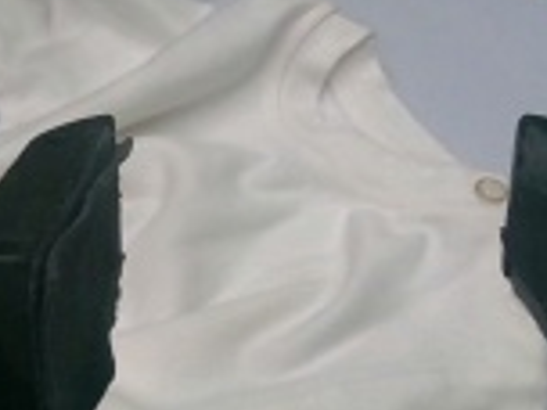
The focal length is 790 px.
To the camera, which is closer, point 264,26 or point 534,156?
point 534,156

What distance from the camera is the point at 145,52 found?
0.36 metres

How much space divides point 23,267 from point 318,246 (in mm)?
228

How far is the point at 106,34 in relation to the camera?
363mm

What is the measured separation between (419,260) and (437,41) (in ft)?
0.45

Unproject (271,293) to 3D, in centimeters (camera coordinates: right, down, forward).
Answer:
(-0.1, 2.9, 26.9)

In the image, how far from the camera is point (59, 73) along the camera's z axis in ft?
1.11

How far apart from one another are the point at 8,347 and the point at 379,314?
0.693 ft

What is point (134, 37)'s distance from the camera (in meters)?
0.36

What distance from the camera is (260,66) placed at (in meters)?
0.35

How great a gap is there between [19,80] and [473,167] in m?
0.19

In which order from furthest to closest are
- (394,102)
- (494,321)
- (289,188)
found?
(394,102) > (289,188) > (494,321)

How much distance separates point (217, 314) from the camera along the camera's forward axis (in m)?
0.26

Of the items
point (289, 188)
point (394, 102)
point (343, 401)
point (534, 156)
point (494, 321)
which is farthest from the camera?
point (394, 102)

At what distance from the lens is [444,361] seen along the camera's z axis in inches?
10.23

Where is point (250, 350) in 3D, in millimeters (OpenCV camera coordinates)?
(-7, 45, 250)

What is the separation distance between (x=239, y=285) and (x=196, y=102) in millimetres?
96

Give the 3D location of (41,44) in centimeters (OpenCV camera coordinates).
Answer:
(-10.8, -7.4, 35.4)

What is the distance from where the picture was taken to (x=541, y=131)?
90 mm

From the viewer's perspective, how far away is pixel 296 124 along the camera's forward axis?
0.33m

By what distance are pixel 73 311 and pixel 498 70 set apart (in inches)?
12.95

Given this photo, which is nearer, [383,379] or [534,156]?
[534,156]

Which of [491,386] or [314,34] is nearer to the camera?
[491,386]
